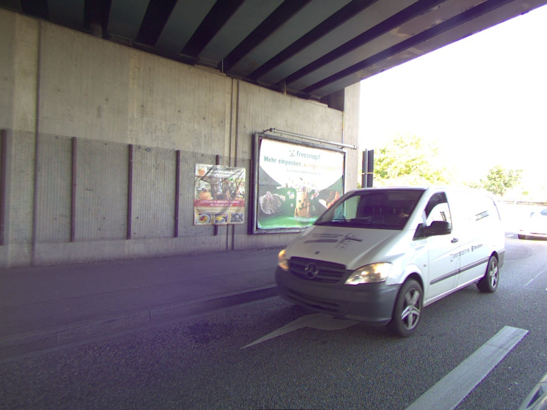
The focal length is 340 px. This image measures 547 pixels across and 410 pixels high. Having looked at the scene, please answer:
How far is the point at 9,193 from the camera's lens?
20.6ft

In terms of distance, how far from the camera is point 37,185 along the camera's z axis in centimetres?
654

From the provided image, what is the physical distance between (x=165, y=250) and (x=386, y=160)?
5746 cm

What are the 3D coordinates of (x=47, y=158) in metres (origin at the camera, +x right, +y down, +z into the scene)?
(-4.29, -0.85, 6.63)

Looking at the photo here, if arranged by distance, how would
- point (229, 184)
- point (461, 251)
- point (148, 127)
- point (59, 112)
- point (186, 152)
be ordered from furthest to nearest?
point (229, 184) → point (186, 152) → point (148, 127) → point (59, 112) → point (461, 251)

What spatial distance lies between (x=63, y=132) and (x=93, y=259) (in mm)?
2497

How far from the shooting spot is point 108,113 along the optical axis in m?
7.26

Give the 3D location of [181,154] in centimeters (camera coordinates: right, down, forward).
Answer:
(-219, -117, 825)

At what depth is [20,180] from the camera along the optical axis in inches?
253

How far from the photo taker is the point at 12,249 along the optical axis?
6371 mm

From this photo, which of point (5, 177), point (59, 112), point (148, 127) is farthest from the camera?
point (148, 127)

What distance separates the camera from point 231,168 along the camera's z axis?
908cm

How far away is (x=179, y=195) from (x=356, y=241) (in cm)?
519

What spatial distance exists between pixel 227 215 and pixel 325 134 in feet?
15.0

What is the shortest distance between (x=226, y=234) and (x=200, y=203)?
1.12 metres

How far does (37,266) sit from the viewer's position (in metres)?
6.40

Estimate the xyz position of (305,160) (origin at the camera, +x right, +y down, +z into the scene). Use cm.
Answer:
(100, -135, 1058)

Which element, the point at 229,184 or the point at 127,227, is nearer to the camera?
the point at 127,227

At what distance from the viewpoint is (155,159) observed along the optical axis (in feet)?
25.8

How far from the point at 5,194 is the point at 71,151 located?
1.30 metres

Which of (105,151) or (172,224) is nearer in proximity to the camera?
(105,151)

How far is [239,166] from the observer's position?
9238 mm

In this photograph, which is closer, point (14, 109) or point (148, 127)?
point (14, 109)
